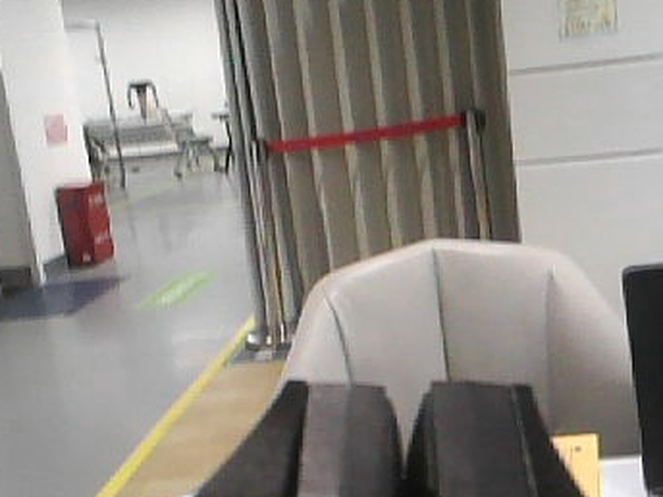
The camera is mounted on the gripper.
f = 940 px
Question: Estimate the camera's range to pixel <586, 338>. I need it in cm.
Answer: Roughly 114.9 centimeters from the viewpoint.

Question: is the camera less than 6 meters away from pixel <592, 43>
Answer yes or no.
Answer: yes

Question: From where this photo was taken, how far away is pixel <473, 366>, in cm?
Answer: The camera is 122.4 centimeters from pixel <473, 366>.

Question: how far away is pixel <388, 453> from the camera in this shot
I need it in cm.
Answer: I'd estimate 10.1 centimeters.

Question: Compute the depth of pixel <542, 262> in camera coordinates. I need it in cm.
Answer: 122.5 centimeters, roughly.

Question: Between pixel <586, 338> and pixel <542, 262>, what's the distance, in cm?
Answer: About 12.5 centimeters, straight-line.

